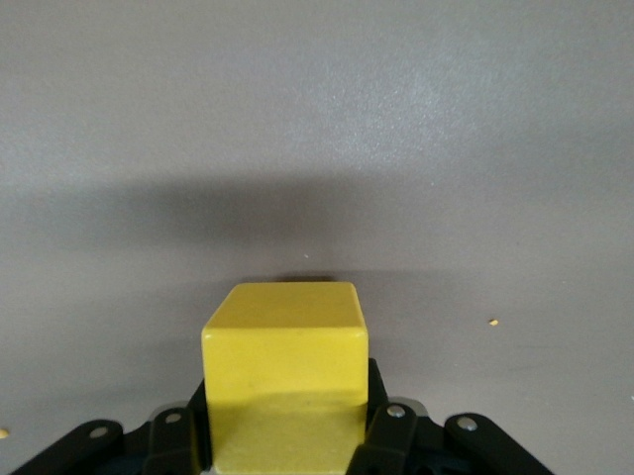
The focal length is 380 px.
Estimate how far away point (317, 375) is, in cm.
11.7
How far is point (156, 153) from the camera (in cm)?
16.1
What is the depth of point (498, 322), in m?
0.17
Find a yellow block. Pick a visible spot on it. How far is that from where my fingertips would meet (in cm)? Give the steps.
Where the fingertips would meet: at (294, 378), depth ≈ 16.4 cm
Yellow block: at (284, 345), depth ≈ 11.5 cm
Forward = object depth − fingertip depth = 11.5 − 16.4 = -4.9 cm
Right of the fingertips ≈ 0.0 cm
Down from the fingertips ≈ -2.8 cm
Distance = √(forward² + right² + down²) = √((-4.9)² + 0.0² + (-2.8)²) = 5.6 cm
